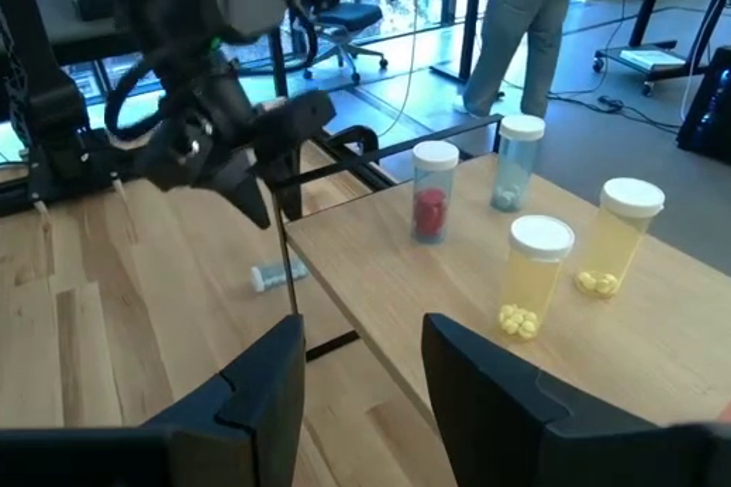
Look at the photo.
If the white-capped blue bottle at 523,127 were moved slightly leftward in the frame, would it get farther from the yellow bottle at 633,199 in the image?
Yes

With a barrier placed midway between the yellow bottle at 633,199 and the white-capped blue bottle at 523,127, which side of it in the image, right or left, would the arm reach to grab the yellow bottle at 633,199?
Right

